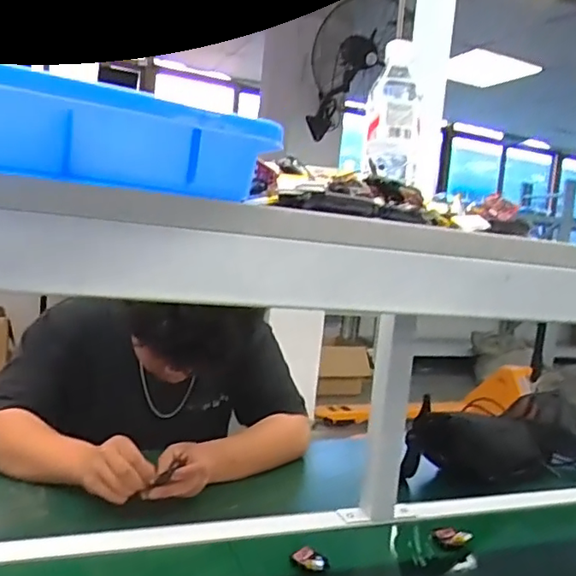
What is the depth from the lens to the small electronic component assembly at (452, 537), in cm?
83.4
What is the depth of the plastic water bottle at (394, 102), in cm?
69.2
